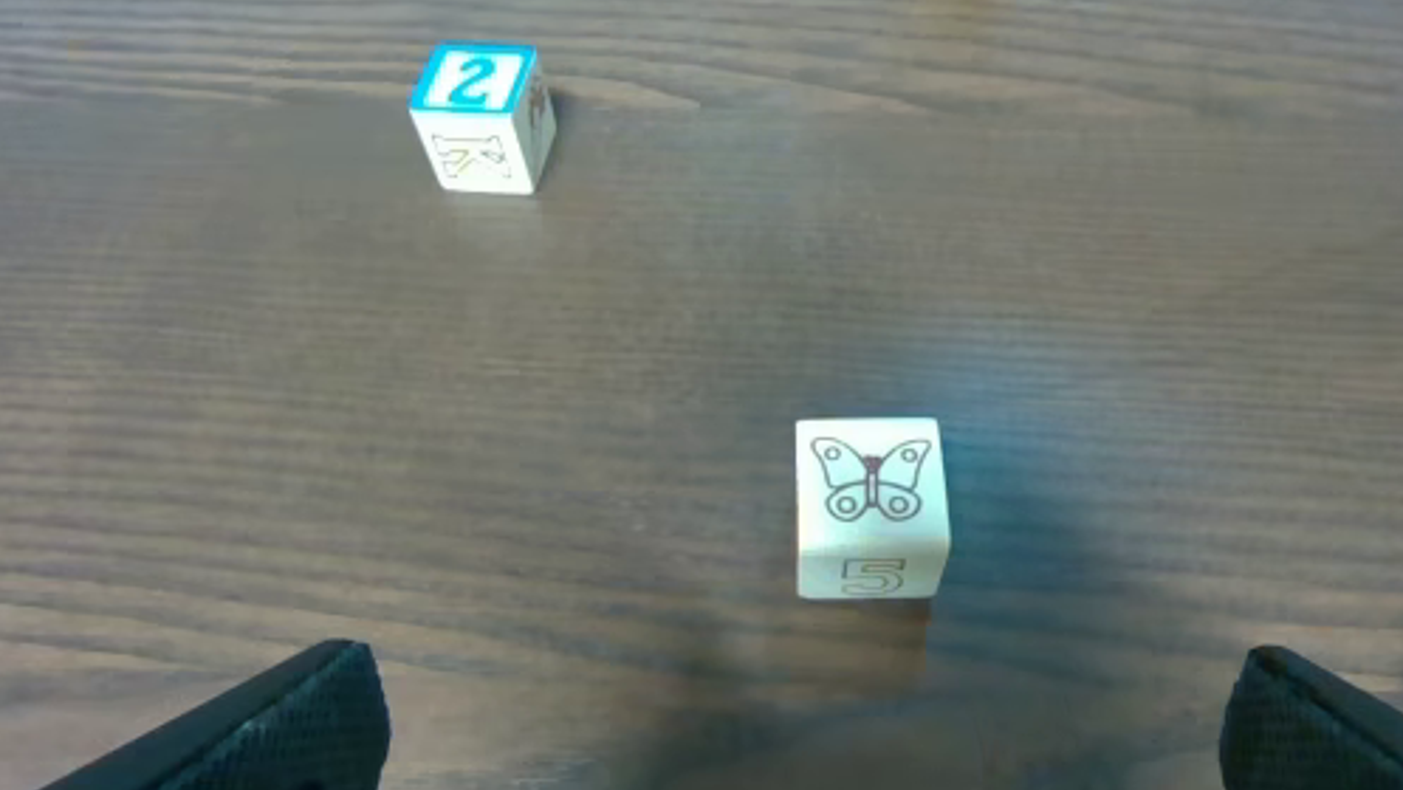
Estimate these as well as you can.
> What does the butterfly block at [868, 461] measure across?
2.9 cm
